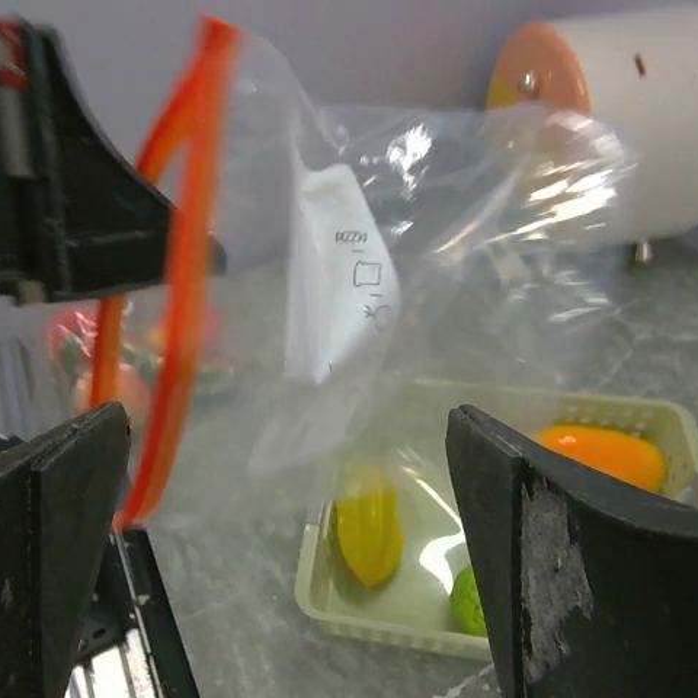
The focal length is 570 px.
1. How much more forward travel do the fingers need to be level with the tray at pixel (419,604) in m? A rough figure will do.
0.05
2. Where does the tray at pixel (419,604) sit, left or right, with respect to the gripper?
right
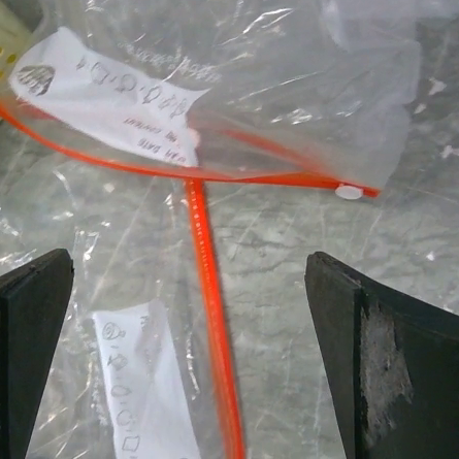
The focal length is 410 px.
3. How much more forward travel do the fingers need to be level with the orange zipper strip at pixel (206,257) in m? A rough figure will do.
0.07
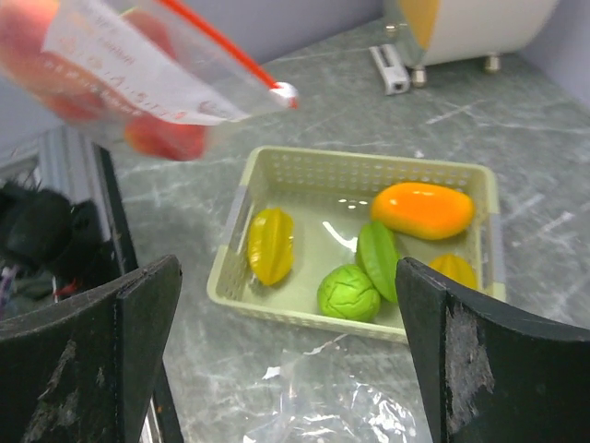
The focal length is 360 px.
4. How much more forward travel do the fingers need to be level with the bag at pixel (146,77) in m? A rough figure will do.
0.15
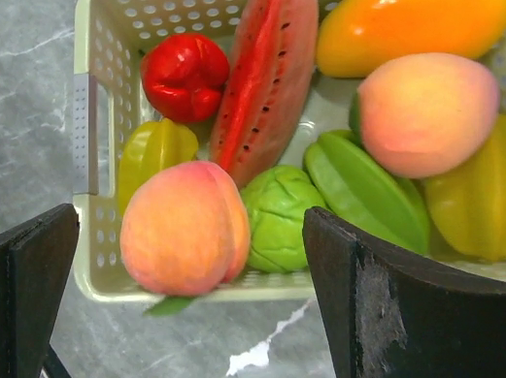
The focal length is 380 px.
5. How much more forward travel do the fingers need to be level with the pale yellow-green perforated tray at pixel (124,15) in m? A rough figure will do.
0.19
